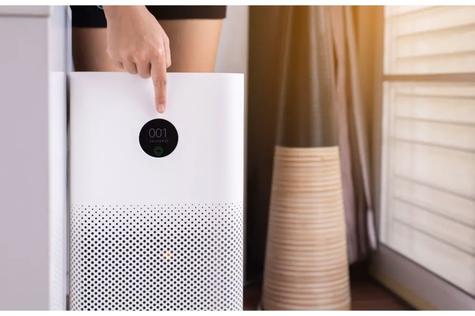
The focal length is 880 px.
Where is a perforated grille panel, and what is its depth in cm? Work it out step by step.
Location: (157, 257)
Edge pixels: (71, 257), (241, 257)
Span in the image = 241 - 71 = 170 px
True span ≈ 23.9 cm
Distance from the camera = focal length * true span / span in the image = 880 * 23.9 / 170 = 123.7 cm
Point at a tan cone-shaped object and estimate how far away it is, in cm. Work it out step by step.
Location: (306, 233)
Edge pixels: (306, 310), (308, 147)
Span in the image = sqrt((308 - 306)^2 + (310 - 147)^2) = 163 px
True span ≈ 32.1 cm
Distance from the camera = focal length * true span / span in the image = 880 * 32.1 / 163 = 173.3 cm
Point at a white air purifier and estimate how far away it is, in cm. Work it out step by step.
Location: (156, 192)
Edge pixels: (149, 80), (160, 310)
Span in the image = sqrt((160 - 149)^2 + (310 - 80)^2) = 230 px
True span ≈ 32.2 cm
Distance from the camera = focal length * true span / span in the image = 880 * 32.2 / 230 = 123.2 cm
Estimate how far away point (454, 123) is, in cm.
166.0
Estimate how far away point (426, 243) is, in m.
1.77
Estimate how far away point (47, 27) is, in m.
1.08
